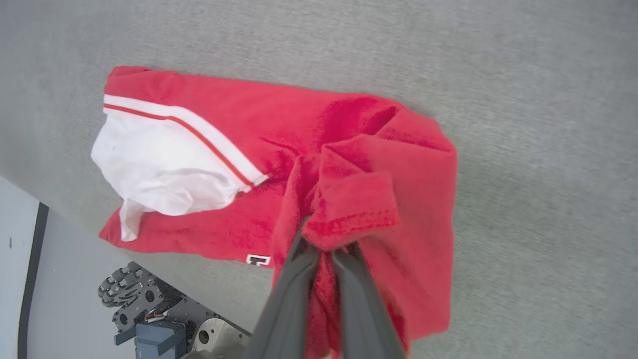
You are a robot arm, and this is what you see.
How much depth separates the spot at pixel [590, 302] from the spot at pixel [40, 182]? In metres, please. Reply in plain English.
Roughly 0.166 m farther from the camera.
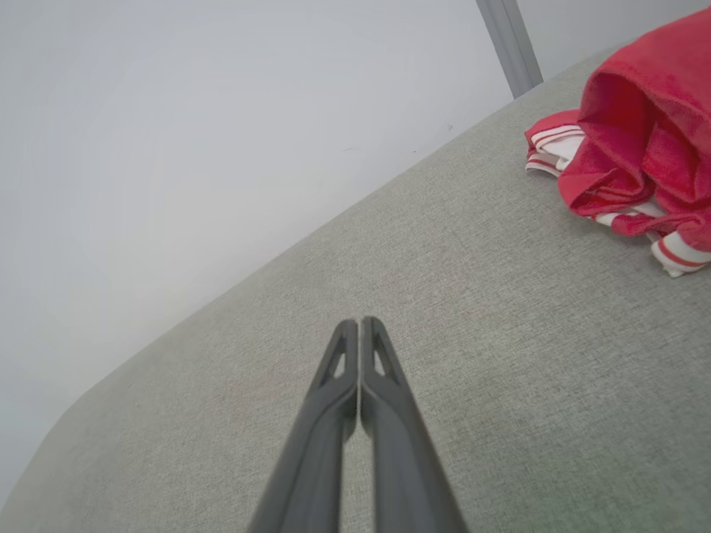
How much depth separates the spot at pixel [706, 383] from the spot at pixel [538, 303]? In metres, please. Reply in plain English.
Roughly 0.064 m farther from the camera.
